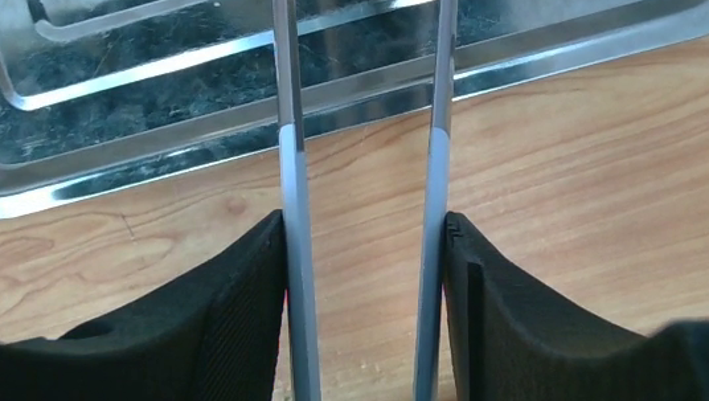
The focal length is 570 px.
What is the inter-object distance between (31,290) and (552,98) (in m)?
0.24

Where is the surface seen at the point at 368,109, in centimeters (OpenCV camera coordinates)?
(0.6, -3.6, 22.2)

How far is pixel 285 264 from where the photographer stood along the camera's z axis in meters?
0.14

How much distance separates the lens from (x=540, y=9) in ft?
0.71

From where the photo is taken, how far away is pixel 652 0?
0.691 feet

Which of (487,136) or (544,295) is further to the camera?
(487,136)

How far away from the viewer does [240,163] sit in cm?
23.9

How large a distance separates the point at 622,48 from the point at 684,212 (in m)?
0.08

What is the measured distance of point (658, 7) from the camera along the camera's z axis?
0.21 meters

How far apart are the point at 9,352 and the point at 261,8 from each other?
0.20 meters

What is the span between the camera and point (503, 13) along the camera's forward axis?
0.22 meters

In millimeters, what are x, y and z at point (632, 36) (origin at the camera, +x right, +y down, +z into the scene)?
(108, -63, 209)

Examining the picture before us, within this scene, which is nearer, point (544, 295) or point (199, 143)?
point (544, 295)

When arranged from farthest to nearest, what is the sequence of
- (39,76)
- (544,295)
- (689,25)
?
(39,76) → (689,25) → (544,295)

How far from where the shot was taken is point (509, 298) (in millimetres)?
89

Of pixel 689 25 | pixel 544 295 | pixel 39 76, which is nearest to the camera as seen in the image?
pixel 544 295

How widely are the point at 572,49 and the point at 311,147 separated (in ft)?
0.36

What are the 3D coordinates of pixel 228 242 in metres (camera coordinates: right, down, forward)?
(-0.053, 0.017, 0.247)

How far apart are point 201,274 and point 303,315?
0.05 m

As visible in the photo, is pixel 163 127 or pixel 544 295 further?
pixel 163 127

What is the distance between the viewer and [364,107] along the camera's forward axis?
22.2 cm

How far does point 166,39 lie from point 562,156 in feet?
0.55

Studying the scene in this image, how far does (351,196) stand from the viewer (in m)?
0.24
